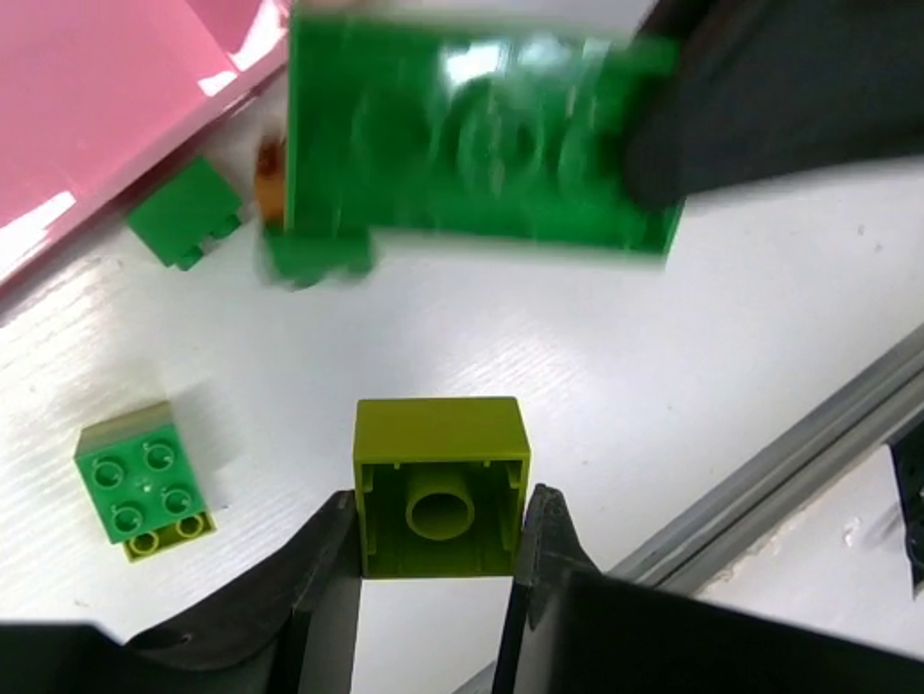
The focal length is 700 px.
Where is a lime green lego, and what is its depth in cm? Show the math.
Location: (441, 462)
Endpoints: (441, 400), (441, 575)
Apparent span = 575 - 400 = 175 px
Real span ≈ 3.5 cm
Distance = focal length × real span / apparent span = 700 × 3.5 / 175 = 14.0 cm
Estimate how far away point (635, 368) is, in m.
0.33
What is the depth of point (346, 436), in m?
0.29
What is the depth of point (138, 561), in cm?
24.3
